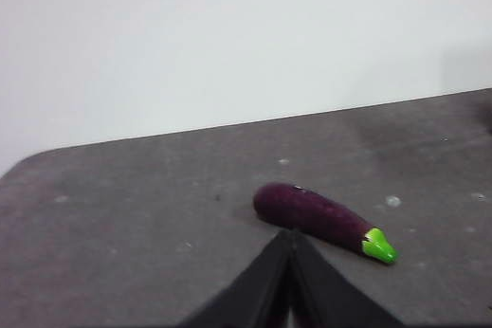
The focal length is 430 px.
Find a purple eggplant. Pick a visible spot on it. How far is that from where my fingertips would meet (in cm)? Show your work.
Where the fingertips would meet: at (292, 260), depth ≈ 12.3 cm
Purple eggplant: at (315, 214), depth ≈ 41.9 cm
Forward = object depth - fingertip depth = 41.9 - 12.3 = 29.6 cm
Right of the fingertips ≈ 2.5 cm
Down from the fingertips ≈ 2.7 cm
Distance = √(forward² + right² + down²) = √(29.6² + 2.5² + 2.7²) = 29.8 cm
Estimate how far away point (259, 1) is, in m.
0.69
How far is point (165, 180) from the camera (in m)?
0.59
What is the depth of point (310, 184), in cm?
53.8
